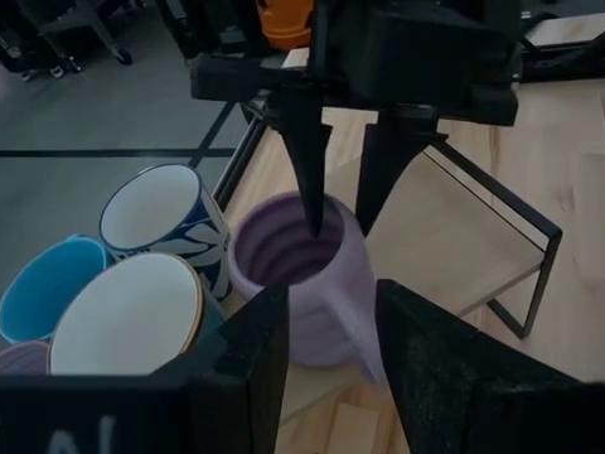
- Would light from a torch held at the light blue mug @ (40, 289) have to travel left or right across the picture to reach the white mug @ (136, 317)?
- right
- Ignoring the half of the frame that the white mug @ (136, 317) is in, which half remains to look at, right or left?
- right
- Which way, rightward or leftward in the camera's view, must the blue-patterned mug @ (161, 218) be slid to knock into the light blue mug @ (40, 289)?
- leftward
